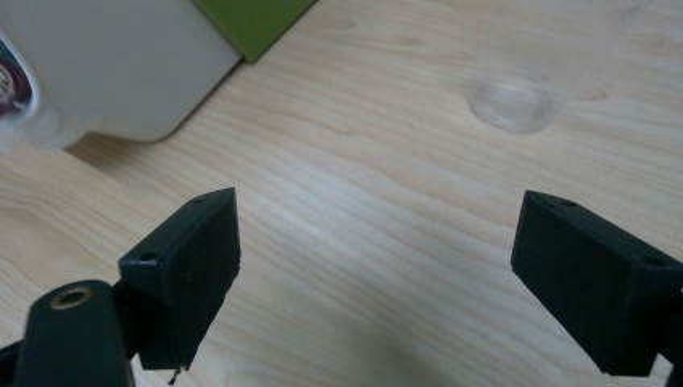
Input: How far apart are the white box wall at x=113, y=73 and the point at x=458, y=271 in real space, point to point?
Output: 0.175 m
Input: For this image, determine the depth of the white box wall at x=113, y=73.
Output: I'd estimate 0.153 m.
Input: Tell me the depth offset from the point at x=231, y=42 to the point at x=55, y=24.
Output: Roughly -0.081 m.
